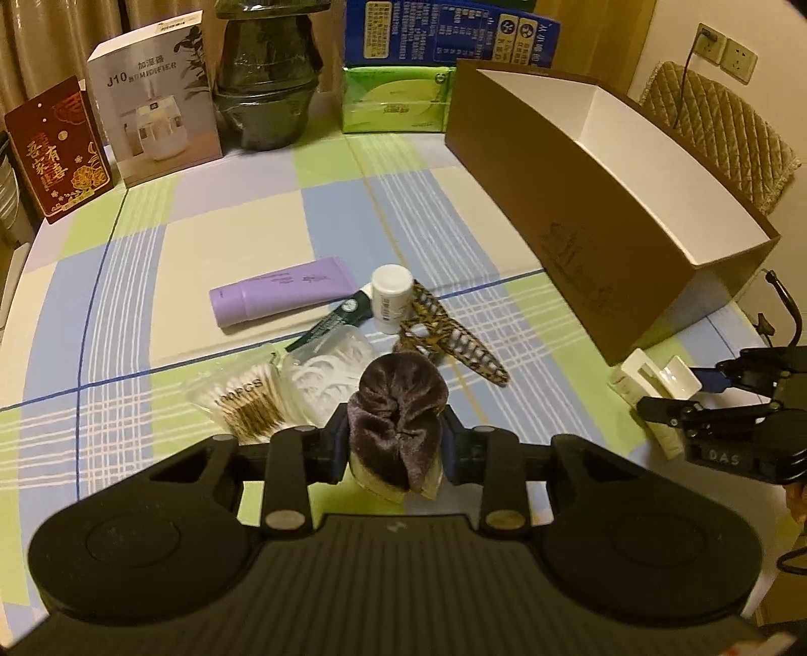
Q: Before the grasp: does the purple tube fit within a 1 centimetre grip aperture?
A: no
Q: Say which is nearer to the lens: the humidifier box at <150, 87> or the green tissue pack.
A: the humidifier box
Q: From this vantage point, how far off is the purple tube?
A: 27.6 centimetres
